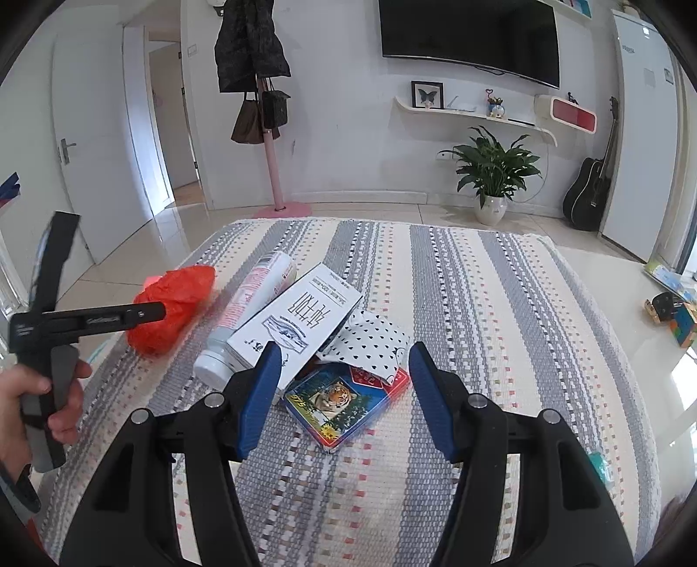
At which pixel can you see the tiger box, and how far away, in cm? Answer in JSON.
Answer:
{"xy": [335, 403], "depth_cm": 18.7}

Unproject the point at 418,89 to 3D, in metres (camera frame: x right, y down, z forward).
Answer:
(0.392, -1.069, 1.166)

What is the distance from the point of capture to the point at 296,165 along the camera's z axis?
1.565 m

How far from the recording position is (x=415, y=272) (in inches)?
13.59

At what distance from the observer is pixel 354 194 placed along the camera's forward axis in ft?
5.335

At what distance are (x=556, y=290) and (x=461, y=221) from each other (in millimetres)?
1205

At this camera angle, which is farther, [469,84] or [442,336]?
[469,84]

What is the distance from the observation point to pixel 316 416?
17.9cm

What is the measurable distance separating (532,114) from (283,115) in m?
1.463

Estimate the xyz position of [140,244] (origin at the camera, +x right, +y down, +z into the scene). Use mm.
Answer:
(-1508, -279, 1517)

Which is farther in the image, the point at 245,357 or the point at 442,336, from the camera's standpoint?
the point at 442,336

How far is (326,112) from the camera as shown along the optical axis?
4.383 ft

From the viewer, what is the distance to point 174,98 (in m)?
2.171

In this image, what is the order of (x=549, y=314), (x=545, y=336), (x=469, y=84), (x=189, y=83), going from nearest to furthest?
(x=545, y=336), (x=549, y=314), (x=469, y=84), (x=189, y=83)

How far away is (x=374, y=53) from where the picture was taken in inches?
42.29

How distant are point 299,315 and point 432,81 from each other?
1.547 metres

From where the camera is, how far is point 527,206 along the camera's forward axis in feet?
4.669

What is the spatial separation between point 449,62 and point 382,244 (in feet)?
4.549
